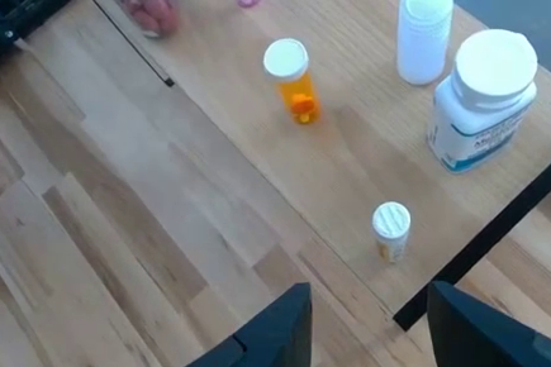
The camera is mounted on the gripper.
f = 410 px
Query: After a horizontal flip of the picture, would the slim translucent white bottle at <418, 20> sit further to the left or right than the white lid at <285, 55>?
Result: left
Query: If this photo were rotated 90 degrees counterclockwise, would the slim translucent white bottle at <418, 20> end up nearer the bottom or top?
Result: top
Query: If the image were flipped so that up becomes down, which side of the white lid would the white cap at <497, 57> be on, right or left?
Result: right
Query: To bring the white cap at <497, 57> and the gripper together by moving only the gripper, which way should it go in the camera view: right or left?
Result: right
